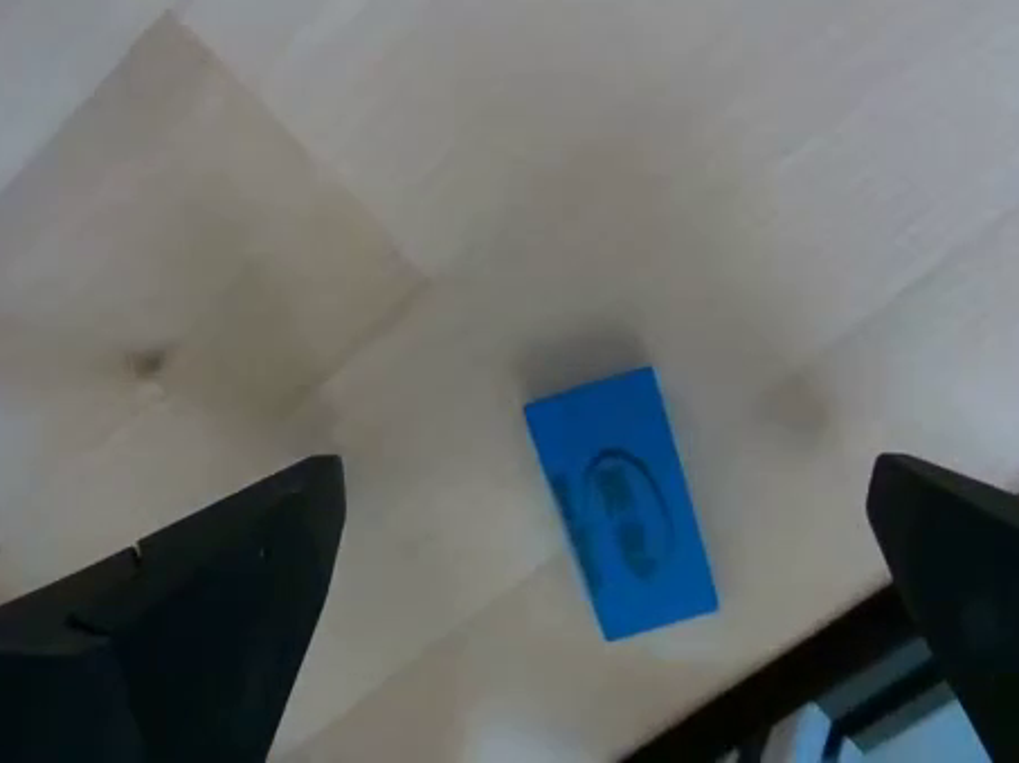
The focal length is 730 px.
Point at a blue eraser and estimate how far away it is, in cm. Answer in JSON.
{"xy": [599, 426], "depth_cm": 11.6}
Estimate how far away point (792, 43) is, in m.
0.10
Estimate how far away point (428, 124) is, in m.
0.10
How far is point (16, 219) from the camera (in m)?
0.10
